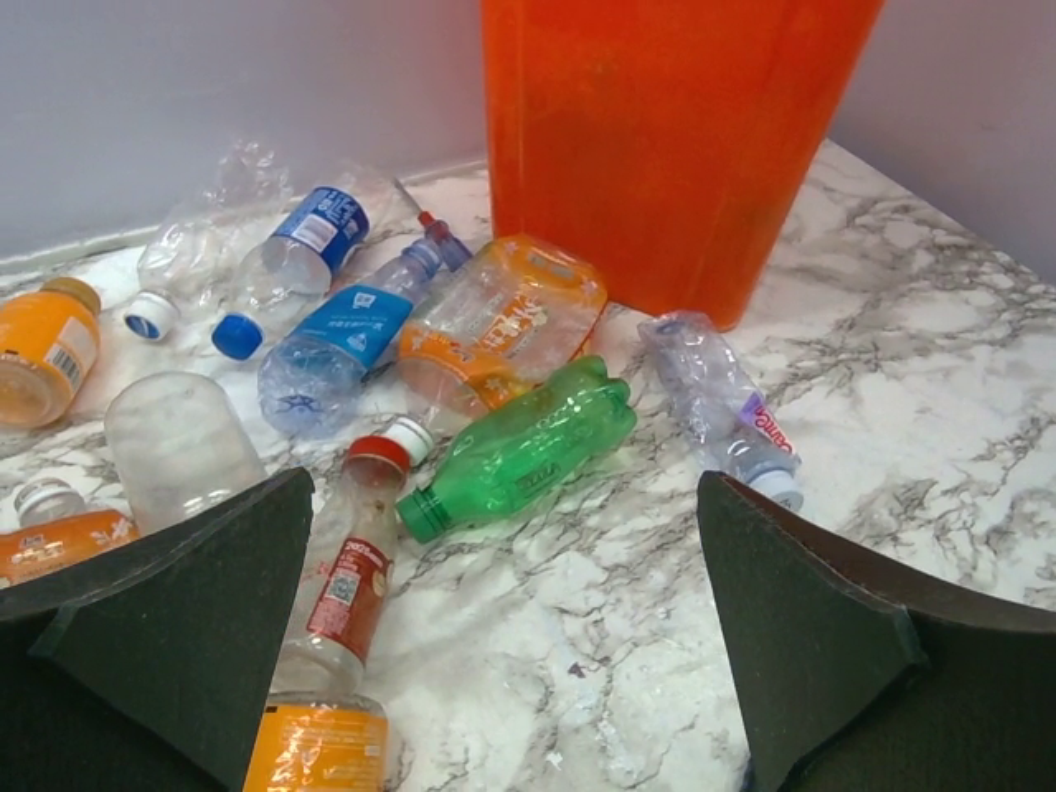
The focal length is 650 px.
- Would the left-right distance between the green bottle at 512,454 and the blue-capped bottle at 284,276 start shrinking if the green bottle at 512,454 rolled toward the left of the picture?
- yes
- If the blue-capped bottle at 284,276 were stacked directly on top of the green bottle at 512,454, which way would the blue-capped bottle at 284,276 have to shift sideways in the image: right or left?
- right
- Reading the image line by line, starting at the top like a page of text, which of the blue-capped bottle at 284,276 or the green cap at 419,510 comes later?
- the green cap
